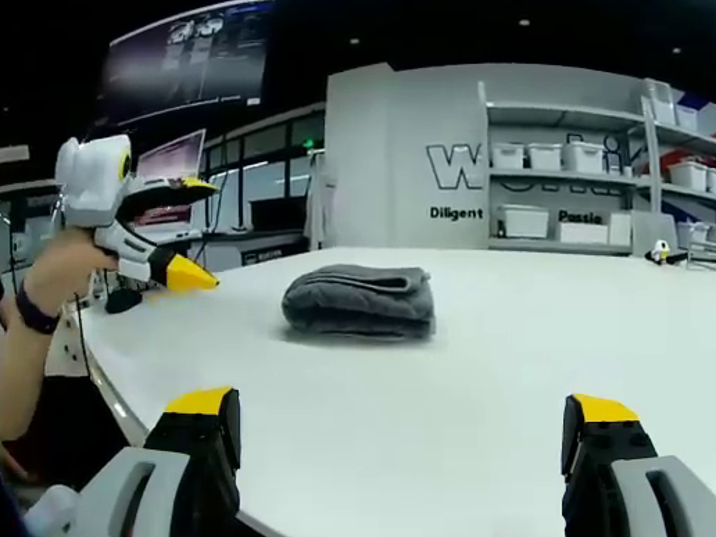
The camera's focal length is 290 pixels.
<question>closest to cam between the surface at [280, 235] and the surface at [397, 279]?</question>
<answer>surface at [397, 279]</answer>
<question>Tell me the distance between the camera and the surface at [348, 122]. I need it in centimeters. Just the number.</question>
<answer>280</answer>
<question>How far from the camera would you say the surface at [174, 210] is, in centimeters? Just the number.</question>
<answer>61</answer>
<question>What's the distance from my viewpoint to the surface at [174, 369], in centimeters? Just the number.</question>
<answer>26</answer>
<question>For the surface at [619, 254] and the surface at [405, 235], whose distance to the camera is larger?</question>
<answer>surface at [405, 235]</answer>
